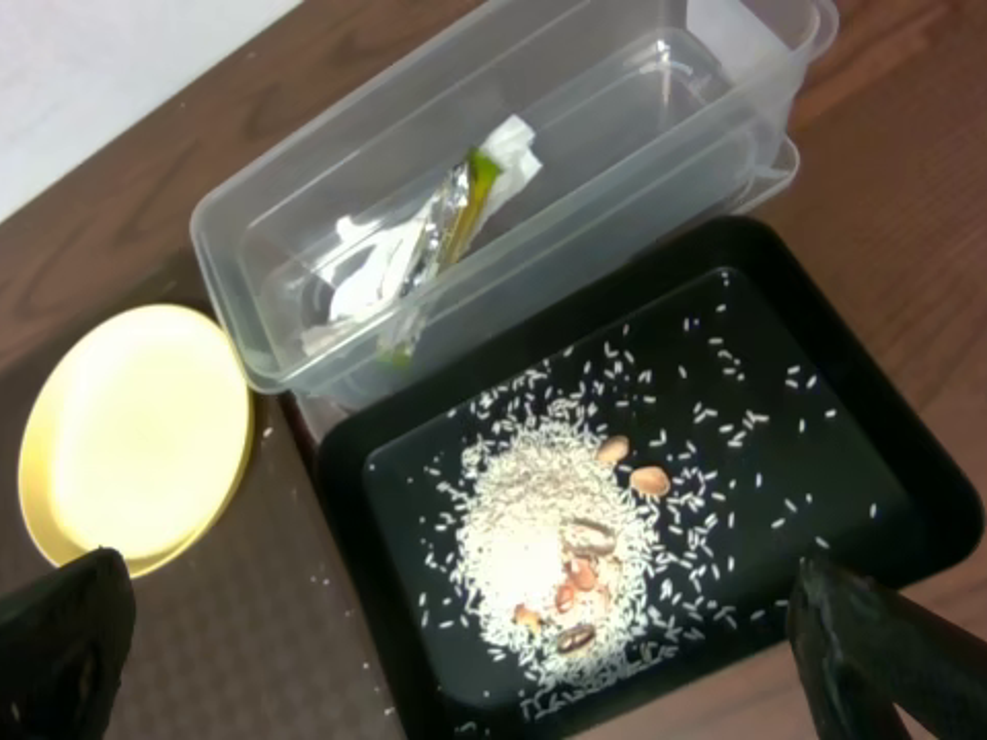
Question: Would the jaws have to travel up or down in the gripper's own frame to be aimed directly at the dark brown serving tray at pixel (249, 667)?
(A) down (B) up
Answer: A

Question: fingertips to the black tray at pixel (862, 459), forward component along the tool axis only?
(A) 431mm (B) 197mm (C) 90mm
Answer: B

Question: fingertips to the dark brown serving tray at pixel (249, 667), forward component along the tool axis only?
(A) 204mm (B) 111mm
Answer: A

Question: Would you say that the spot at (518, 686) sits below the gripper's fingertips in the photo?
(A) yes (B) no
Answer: A

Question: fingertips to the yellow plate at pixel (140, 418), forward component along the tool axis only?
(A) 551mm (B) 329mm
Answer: B

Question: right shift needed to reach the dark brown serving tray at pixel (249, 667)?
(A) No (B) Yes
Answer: A

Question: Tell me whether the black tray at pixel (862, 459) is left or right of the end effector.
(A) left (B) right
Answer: B

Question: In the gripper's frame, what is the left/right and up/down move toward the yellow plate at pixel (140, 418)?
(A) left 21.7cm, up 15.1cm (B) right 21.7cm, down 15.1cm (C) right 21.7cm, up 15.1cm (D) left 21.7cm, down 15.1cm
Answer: D

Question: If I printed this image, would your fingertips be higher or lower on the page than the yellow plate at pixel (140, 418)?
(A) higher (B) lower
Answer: B

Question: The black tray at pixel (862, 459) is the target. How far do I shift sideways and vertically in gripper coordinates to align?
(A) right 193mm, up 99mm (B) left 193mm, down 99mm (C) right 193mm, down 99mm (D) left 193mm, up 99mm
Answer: C

